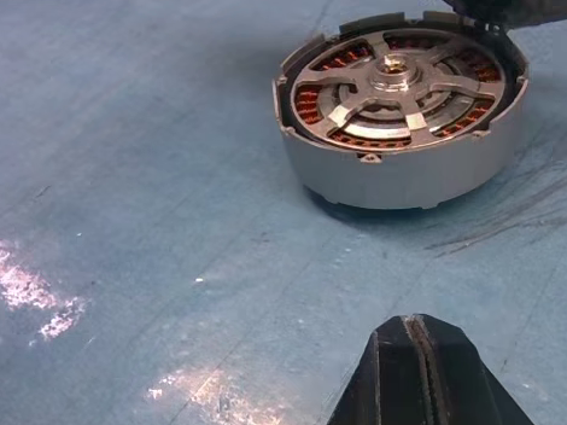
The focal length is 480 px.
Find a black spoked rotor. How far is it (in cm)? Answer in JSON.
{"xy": [396, 93], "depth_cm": 16.6}
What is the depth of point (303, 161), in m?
0.167
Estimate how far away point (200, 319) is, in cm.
16.3
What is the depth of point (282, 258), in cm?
17.4
